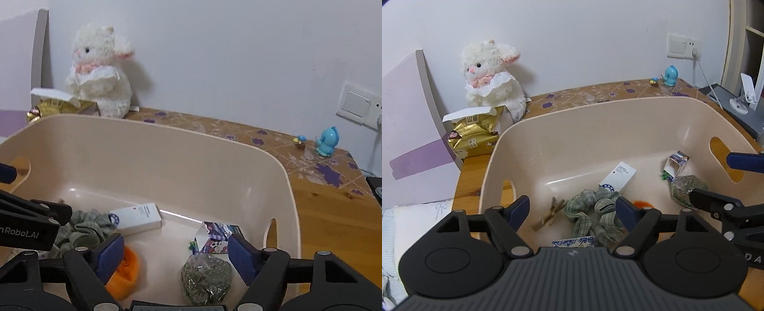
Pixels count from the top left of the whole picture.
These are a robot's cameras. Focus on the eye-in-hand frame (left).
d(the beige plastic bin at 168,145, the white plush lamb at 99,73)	0.302 m.
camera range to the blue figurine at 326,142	0.497 m.
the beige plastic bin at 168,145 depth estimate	0.271 m.
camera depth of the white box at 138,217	0.280 m.
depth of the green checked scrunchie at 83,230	0.228 m.
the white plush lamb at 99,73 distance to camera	0.466 m.
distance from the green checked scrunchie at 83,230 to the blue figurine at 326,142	0.514 m.
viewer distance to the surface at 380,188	0.487 m.
